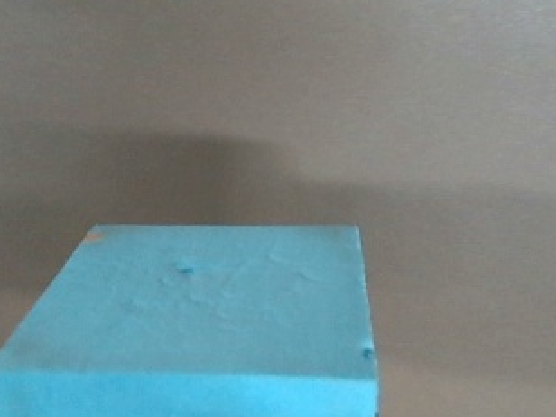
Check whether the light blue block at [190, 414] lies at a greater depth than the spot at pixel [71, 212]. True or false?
false
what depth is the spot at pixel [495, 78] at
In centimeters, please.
21.2 cm
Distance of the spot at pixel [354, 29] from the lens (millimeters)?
209 mm
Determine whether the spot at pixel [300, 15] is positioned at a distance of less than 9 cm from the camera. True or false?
false
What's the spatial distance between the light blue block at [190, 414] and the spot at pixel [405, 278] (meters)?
0.145 m
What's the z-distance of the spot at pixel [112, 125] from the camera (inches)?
8.9 in
